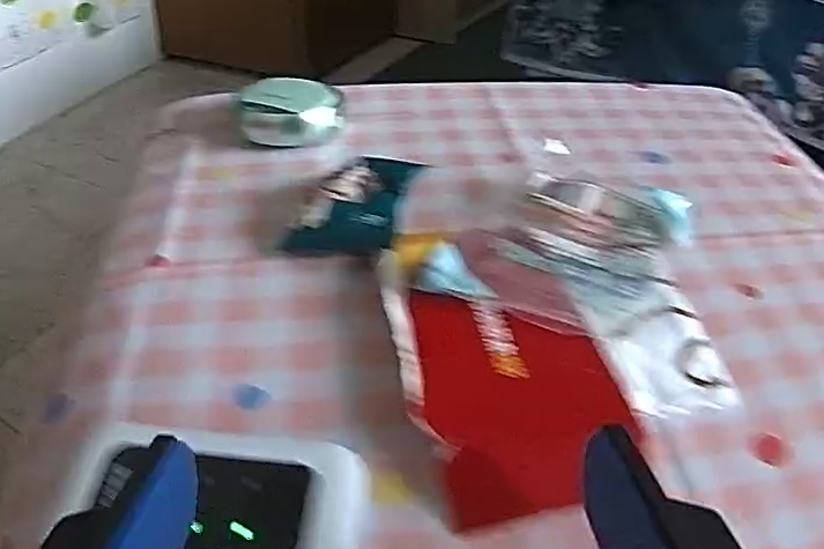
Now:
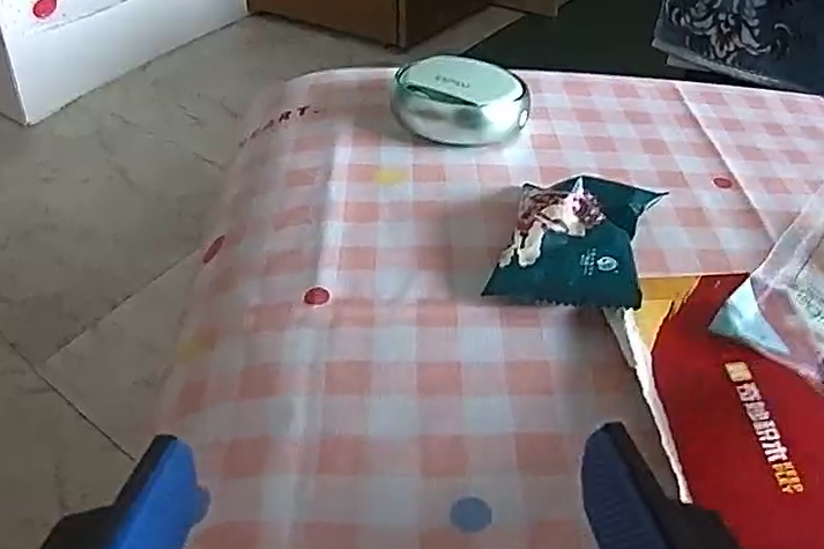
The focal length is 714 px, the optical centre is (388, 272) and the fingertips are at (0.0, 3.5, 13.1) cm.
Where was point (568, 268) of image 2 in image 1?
[345, 226]
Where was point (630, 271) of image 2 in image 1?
[393, 224]
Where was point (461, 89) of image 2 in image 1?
[284, 102]
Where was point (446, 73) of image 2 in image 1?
[273, 90]
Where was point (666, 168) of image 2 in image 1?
[457, 151]
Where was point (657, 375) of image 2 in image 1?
[410, 299]
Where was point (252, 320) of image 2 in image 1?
[110, 282]
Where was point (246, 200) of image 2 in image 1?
[117, 202]
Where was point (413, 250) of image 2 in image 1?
[234, 224]
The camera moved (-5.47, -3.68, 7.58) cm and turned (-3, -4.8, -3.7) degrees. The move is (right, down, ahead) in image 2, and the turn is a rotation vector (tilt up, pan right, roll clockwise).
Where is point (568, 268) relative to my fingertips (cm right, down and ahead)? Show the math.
Same point in image 1: (345, 226)
Lens distortion: small
With the camera's turn undone = (345, 226) rotated by (3, 4.8, 3.7) degrees = (409, 188)
Shift in x = 409 - 568 = -159 px
Pixels from centre = 409 - 388 = 21 px
Depth = (focal length * move right - pixels from centre * move ahead) / shift = (714 * (-5.47) - 21 * 7.58) / (-159) = (-3905.58 - 159.18) / (-159) = -4064.76 / (-159) = 25.6 cm
Right of the camera: about 6.6 cm
Down from the camera: about -0.1 cm
From the fingertips = (right, down, depth) - fingertips = (6.6, -0.1, 25.6) - (0.0, 3.5, 13.1) = (6.6, -3.6, 12.5) cm
Between the fingers? no
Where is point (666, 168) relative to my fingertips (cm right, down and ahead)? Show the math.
Same point in image 1: (457, 151)
Lens distortion: too large to triangulate
Depth by eye: about 32.6 cm
Right of the camera: about 13.5 cm
Down from the camera: about -5.1 cm
From the fingertips = (right, down, depth) - fingertips = (13.5, -5.1, 32.6) - (0.0, 3.5, 13.1) = (13.5, -8.6, 19.5) cm
Between the fingers? no
